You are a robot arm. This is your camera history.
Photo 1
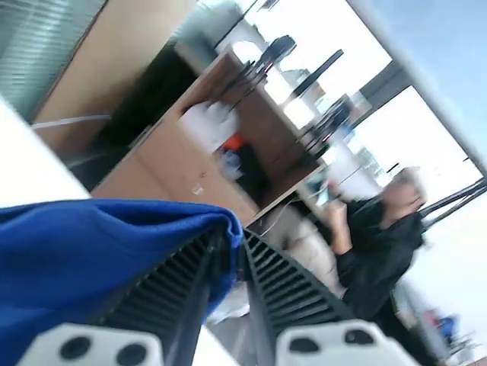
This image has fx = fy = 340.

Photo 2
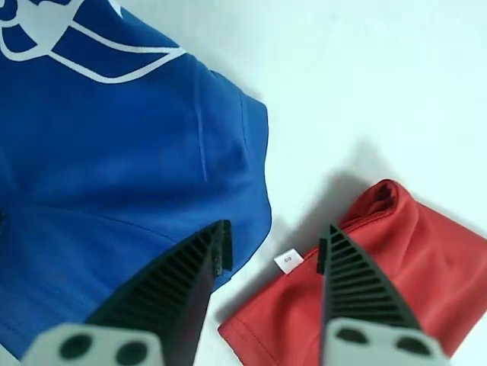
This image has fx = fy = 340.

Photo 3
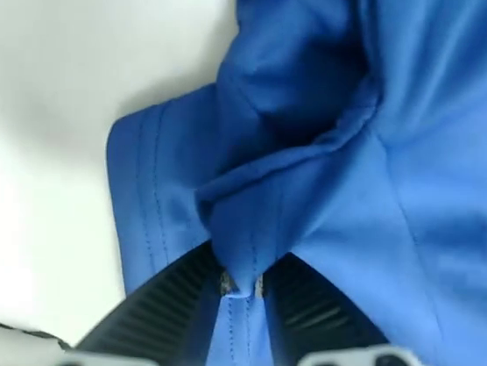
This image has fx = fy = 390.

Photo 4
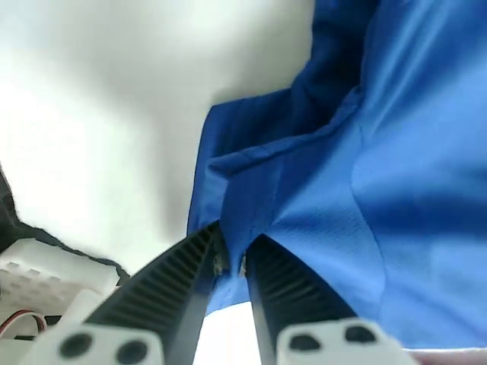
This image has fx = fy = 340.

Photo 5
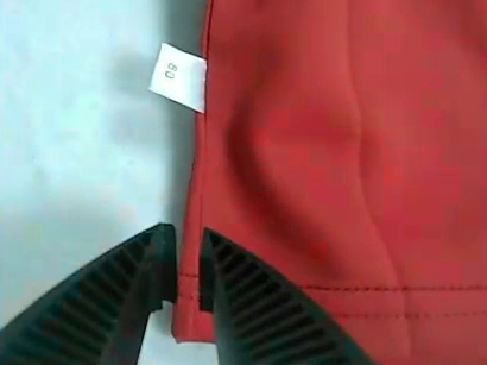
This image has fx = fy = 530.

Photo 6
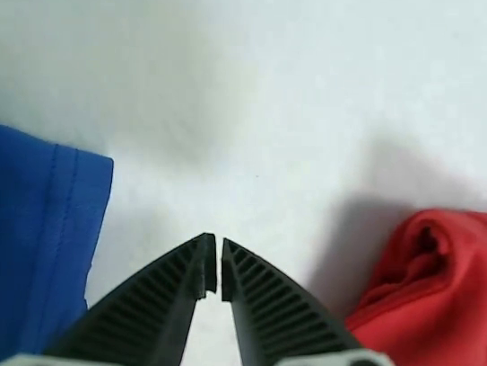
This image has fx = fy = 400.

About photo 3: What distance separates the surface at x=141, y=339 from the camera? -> 0.09 m
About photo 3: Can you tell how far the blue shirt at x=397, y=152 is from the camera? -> 0.11 m
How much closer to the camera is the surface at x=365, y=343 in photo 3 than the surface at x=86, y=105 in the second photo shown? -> 0.11 m
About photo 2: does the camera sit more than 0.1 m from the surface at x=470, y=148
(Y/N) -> Y
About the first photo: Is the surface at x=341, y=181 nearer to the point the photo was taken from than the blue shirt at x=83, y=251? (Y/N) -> N
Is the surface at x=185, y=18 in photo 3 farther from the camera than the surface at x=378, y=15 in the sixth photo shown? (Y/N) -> N
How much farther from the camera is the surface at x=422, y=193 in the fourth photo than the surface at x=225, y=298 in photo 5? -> 0.05 m
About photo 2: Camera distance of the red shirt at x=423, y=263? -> 0.21 m
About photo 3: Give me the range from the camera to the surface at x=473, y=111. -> 0.10 m
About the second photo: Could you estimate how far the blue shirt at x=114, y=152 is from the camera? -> 0.19 m
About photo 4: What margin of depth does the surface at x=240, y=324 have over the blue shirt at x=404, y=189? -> 0.05 m
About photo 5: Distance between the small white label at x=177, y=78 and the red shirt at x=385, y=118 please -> 0.06 m
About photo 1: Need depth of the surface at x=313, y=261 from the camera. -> 1.81 m
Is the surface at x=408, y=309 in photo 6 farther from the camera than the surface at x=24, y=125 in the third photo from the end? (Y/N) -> N
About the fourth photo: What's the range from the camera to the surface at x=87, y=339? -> 0.07 m
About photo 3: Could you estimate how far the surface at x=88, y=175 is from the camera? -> 0.13 m
